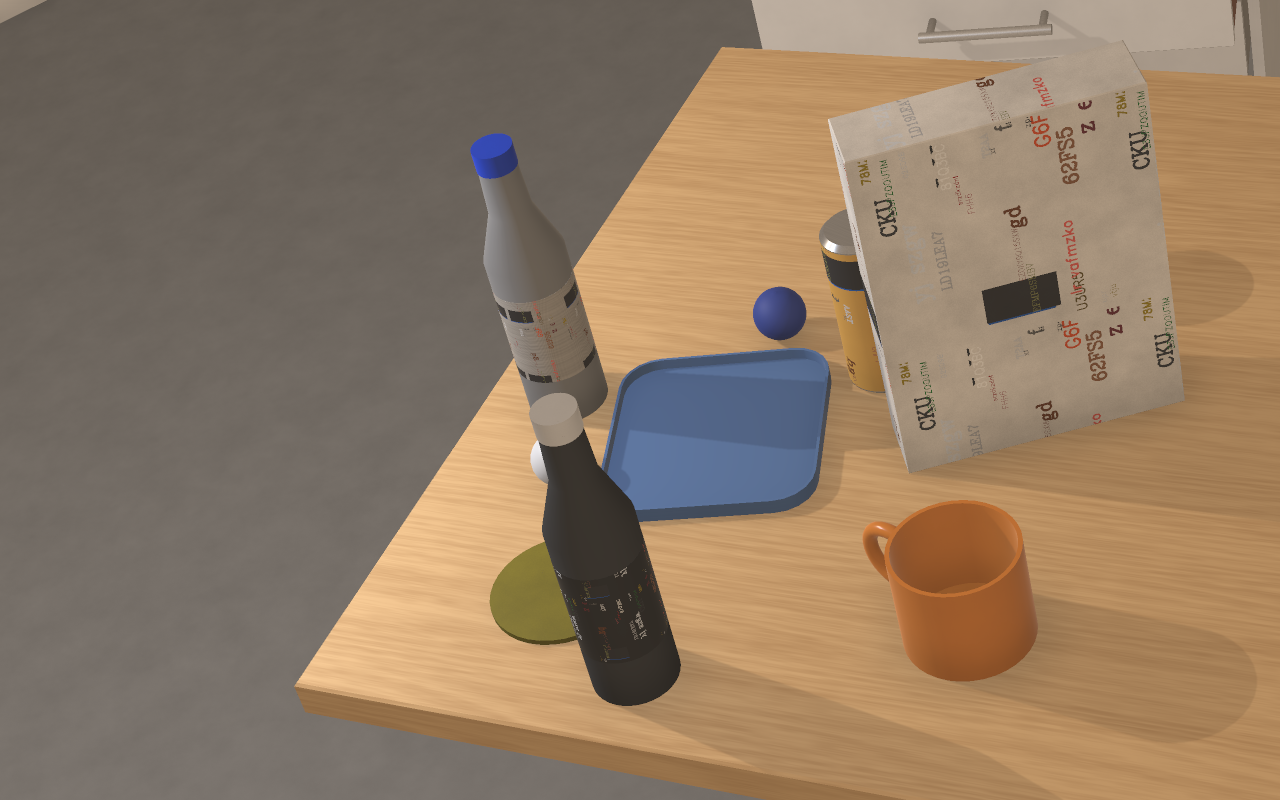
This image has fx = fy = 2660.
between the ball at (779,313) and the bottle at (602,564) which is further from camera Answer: The ball
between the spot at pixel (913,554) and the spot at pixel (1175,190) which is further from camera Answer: The spot at pixel (1175,190)
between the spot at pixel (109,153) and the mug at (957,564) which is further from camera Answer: The spot at pixel (109,153)
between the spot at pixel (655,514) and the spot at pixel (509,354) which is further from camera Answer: The spot at pixel (509,354)
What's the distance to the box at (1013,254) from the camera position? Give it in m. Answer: Approx. 1.74 m
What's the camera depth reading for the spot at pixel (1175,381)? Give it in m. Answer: Approx. 1.83 m
